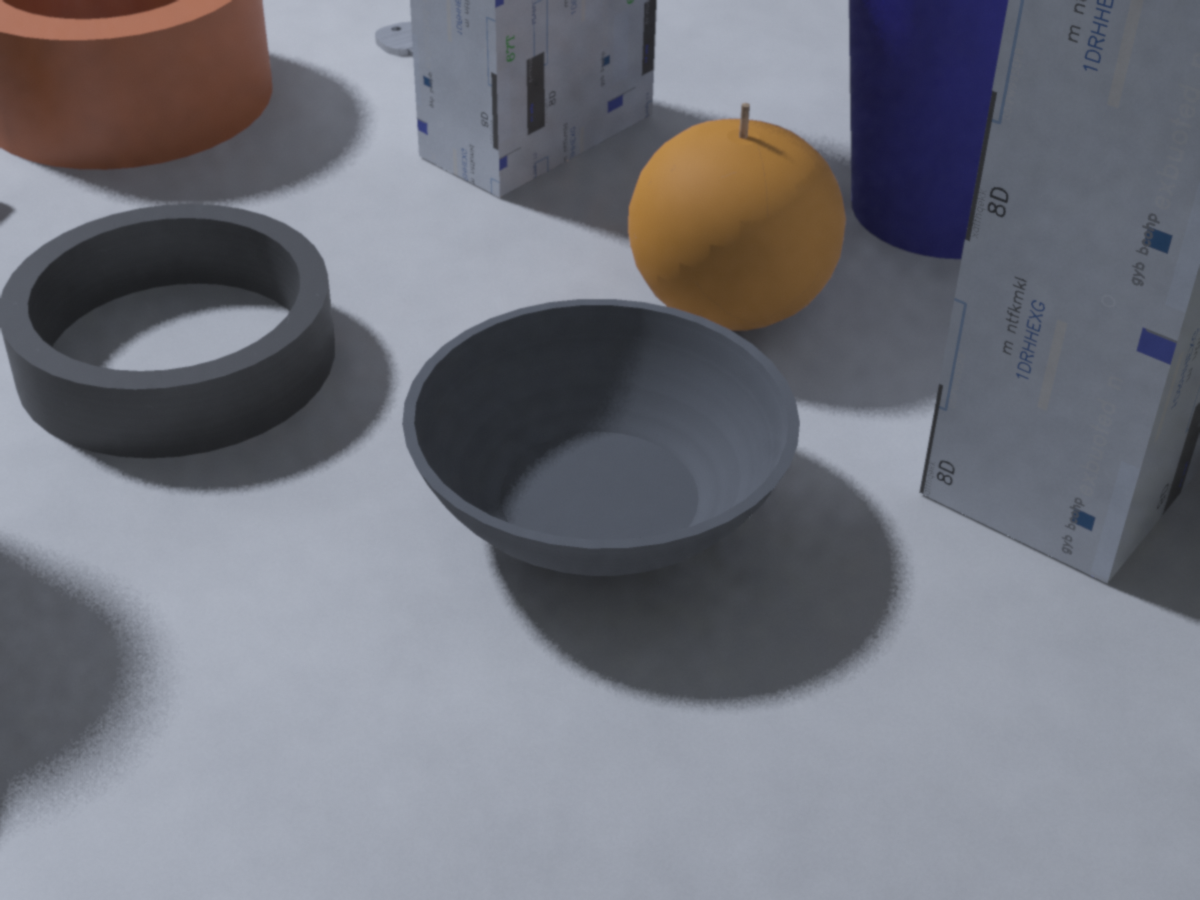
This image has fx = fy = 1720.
From the lens, the bowl located at x=600, y=433 is about 474 mm away.
Along the camera's viewing axis, the spot at pixel x=653, y=244 is 491 mm out.
The distance of the bowl located at x=600, y=433 from the spot at pixel x=663, y=5 is about 277 mm.
The distance from the camera to the spot at pixel x=598, y=121 is 595 mm.
Measured from the camera, the spot at pixel x=663, y=5 is 688 mm away.
From the lens, the spot at pixel x=1194, y=441 is about 449 mm away.
